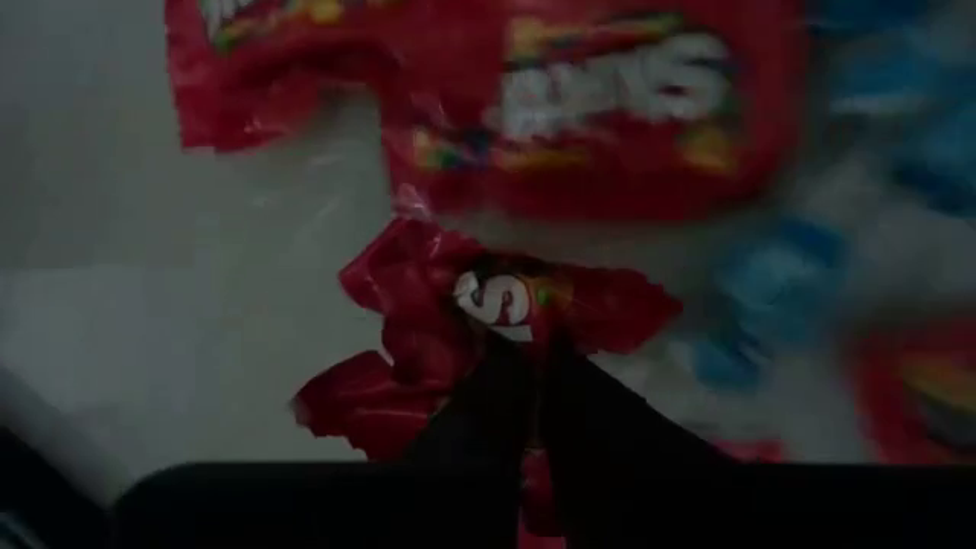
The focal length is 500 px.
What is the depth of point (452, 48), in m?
0.096
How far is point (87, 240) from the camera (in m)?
0.148
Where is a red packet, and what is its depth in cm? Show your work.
Position in the image: (635, 127)
Opposite edges: (383, 110), (798, 110)
Size in the image = 798 - 383 = 415 px
Real size ~ 8.0 cm
Distance = focal length * real size / size in the image = 500 * 8.0 / 415 = 9.6 cm
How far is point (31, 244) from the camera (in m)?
0.154
